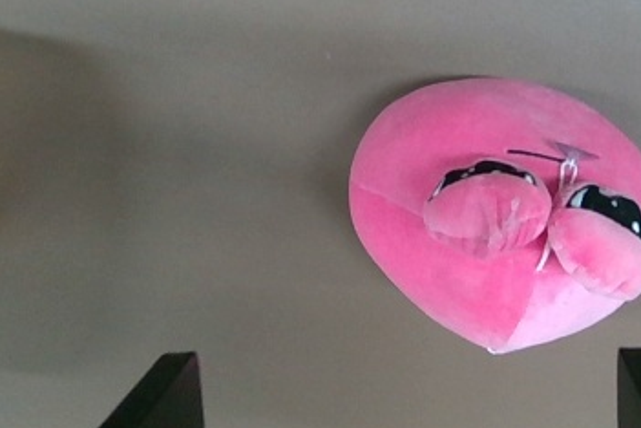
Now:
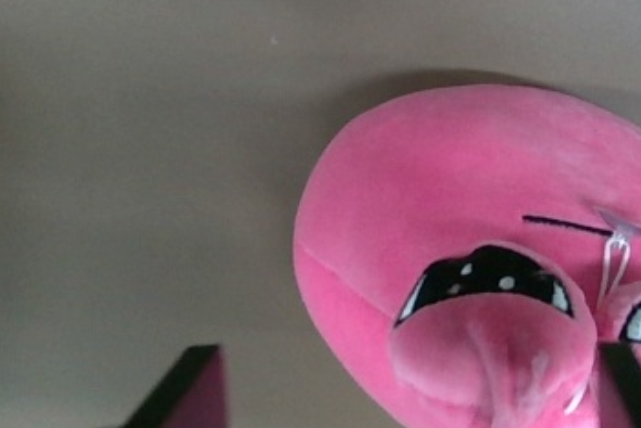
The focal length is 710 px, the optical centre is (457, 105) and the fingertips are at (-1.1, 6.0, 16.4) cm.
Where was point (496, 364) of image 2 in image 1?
[490, 207]
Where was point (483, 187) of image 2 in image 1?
[481, 133]
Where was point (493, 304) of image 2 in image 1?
[488, 178]
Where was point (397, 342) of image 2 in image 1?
[431, 208]
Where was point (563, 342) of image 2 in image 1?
[529, 196]
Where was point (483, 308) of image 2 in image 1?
[482, 181]
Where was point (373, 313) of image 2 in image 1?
[410, 216]
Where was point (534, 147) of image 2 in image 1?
[514, 110]
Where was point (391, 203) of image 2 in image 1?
[420, 147]
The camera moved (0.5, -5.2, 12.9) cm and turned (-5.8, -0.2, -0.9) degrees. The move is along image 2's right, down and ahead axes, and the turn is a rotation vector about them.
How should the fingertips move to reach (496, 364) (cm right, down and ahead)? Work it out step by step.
Same point in image 1: (490, 207)
Lens distortion: small
With the camera's turn undone = (490, 207) rotated by (5.8, 0.2, 0.9) degrees = (491, 135)
Shift in y = 135 - 364 = -229 px
Pixels from centre = 135 - 105 = 30 px
Depth = (focal length × move down - pixels from centre × move ahead) / shift = (710 × (-5.2) - 30 × 12.9) / (-229) = (-3692 - 387) / (-229) = -4079 / (-229) = 17.8 cm
Right of the camera = (x - centre x) × depth / focal length = (496 - 457) × 17.8 / 710 = 1.0 cm
Down from the camera = (y - centre y) × depth / focal length = (364 - 105) × 17.8 / 710 = 6.5 cm
From the fingertips = (right, down, depth) - fingertips = (1.0, 6.5, 17.8) - (-1.1, 6.0, 16.4) = (2.1, 0.5, 1.4) cm
Would closing now pinch that exact spot? maybe
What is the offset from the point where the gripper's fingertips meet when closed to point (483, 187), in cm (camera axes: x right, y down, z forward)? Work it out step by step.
Same point in image 1: (481, 133)
Lens distortion: small
With the camera's turn undone = (481, 133) rotated by (5.8, 0.2, 0.9) degrees = (484, 61)
Shift in y = 61 - 187 = -126 px
Pixels from centre = 61 - 105 = -44 px
Depth = (focal length × move down - pixels from centre × move ahead) / shift = (710 × (-5.2) - (-44) × 12.9) / (-126) = (-3692 - (-567.6)) / (-126) = -3124.4 / (-126) = 24.8 cm
Right of the camera = (x - centre x) × depth / focal length = (483 - 457) × 24.8 / 710 = 0.9 cm
Down from the camera = (y - centre y) × depth / focal length = (187 - 105) × 24.8 / 710 = 2.9 cm
From the fingertips = (right, down, depth) - fingertips = (0.9, 2.9, 24.8) - (-1.1, 6.0, 16.4) = (2.0, -3.1, 8.4) cm
Would closing now pinch that exact spot? no
